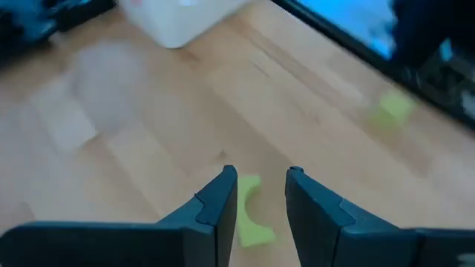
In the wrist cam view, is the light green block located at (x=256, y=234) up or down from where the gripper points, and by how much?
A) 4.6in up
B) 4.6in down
B)
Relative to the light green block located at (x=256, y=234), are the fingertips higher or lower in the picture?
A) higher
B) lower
A)
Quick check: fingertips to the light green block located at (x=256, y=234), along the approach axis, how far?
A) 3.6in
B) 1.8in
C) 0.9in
A)
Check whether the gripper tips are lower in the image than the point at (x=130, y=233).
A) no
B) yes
A)
